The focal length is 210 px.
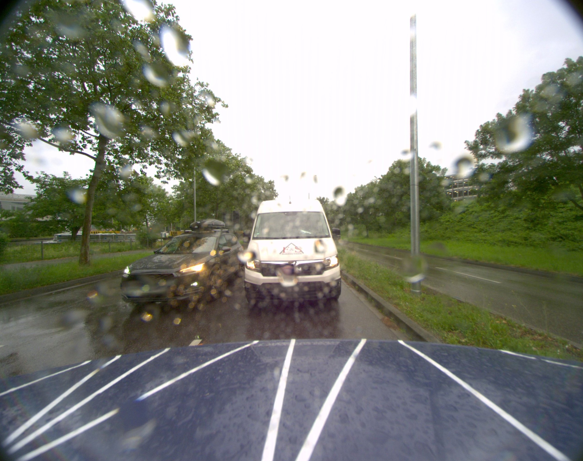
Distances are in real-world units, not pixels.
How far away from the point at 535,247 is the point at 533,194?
25.7ft

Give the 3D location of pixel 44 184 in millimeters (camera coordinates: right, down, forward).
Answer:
(-27187, -4980, 23381)

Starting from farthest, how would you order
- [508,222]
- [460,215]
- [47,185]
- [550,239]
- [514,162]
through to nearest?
[460,215] → [47,185] → [508,222] → [550,239] → [514,162]

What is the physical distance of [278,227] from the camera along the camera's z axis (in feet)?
20.0

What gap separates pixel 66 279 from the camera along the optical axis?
7.37 m

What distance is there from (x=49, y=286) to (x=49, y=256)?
13016 mm

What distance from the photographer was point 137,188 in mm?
13306

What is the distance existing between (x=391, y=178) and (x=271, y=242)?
22.9 m

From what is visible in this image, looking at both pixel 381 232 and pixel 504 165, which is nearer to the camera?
pixel 504 165

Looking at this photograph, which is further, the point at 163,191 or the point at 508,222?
the point at 163,191

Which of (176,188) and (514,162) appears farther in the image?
(176,188)

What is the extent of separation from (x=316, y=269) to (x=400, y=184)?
74.7ft

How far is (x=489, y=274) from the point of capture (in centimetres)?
1035

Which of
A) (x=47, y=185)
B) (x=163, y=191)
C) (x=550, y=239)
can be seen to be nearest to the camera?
(x=550, y=239)

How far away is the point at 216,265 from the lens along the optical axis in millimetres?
5215

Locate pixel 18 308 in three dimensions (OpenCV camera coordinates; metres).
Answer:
(-6.86, 1.96, 5.27)

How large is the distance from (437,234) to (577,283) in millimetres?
20855

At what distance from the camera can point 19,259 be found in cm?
1405

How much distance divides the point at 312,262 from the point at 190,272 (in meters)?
2.56

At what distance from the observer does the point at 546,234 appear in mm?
14934

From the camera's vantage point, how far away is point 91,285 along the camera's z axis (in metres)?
7.67

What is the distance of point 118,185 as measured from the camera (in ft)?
38.5

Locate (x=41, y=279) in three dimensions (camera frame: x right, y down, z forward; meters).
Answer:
(-8.11, 1.61, 6.84)
